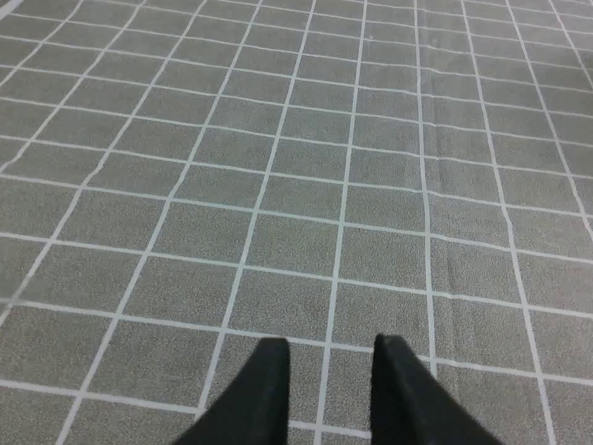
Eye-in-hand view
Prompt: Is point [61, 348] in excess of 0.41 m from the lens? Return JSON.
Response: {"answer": false}

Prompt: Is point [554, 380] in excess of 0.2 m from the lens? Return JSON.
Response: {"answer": true}

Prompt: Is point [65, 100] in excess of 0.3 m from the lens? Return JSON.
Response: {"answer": true}

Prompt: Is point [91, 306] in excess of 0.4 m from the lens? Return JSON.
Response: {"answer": false}

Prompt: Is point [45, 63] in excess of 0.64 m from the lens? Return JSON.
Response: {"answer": false}

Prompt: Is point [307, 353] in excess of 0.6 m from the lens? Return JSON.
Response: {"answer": false}

